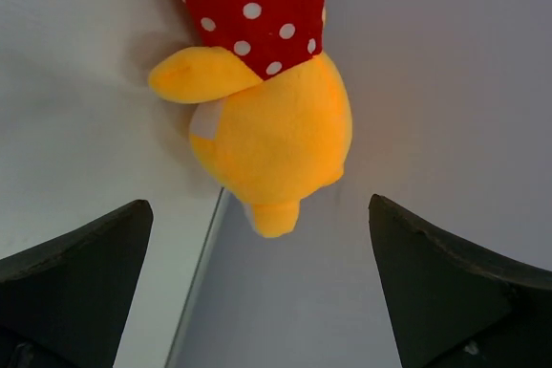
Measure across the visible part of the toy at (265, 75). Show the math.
Physical size ~ 10.4 cm
Edges: (150, 84), (338, 70)
Apparent size = sqrt((338 - 150)**2 + (84 - 70)**2) = 189 px
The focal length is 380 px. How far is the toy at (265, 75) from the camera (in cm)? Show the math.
Depth = focal length * physical size / apparent size = 380 * 10.4 / 189 = 20.9 cm
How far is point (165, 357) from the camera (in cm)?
32.4
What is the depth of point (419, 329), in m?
0.10
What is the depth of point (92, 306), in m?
0.10
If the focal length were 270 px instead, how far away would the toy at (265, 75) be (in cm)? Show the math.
Depth = focal length * physical size / apparent size = 270 * 10.4 / 189 = 14.9 cm
